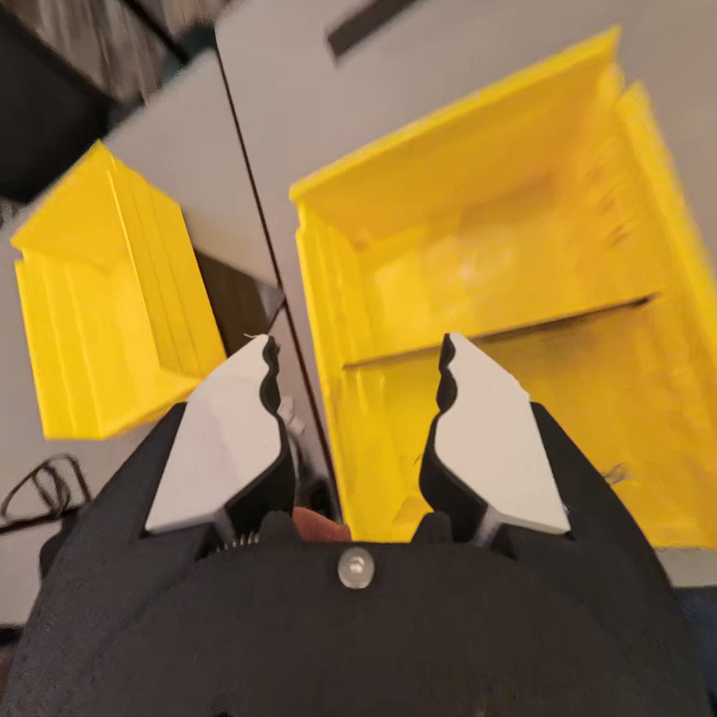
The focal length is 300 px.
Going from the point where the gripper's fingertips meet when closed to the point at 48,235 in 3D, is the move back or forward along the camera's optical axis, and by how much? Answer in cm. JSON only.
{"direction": "forward", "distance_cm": 26.8}

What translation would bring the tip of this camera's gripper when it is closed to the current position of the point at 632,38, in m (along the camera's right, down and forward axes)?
(0.224, -0.252, 0.104)

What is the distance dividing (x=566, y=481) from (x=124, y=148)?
704 millimetres

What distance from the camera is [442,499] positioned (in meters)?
0.07

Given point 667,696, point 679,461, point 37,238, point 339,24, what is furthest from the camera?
point 37,238

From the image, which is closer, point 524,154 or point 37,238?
point 524,154

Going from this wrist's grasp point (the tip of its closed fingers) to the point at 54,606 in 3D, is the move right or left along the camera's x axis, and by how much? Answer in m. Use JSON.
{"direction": "left", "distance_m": 0.049}

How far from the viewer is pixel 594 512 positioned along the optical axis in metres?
0.06

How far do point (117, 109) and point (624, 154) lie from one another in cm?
86.2

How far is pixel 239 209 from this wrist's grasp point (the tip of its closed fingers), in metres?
0.35

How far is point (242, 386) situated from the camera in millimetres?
94

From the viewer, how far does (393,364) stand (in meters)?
0.30

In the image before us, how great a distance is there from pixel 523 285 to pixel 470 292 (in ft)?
0.14

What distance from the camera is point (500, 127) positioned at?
0.20m

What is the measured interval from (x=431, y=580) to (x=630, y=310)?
231mm

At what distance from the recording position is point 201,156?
1.389 ft

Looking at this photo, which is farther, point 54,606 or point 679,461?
point 679,461

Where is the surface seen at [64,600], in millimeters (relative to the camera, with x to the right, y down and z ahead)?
(-48, 39, 49)

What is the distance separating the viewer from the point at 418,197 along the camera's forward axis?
0.855 ft

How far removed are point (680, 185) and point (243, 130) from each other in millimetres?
457

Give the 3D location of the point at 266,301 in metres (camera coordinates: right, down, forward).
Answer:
(-0.115, -0.071, 0.375)

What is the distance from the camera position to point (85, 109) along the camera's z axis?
0.65 metres

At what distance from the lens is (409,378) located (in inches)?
11.72

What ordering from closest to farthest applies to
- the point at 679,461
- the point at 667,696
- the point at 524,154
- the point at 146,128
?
the point at 667,696, the point at 679,461, the point at 524,154, the point at 146,128

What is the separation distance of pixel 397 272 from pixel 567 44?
240 millimetres

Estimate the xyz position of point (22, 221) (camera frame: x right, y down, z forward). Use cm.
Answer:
(-66.5, -27.2, 59.6)

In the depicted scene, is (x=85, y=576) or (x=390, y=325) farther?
(x=390, y=325)
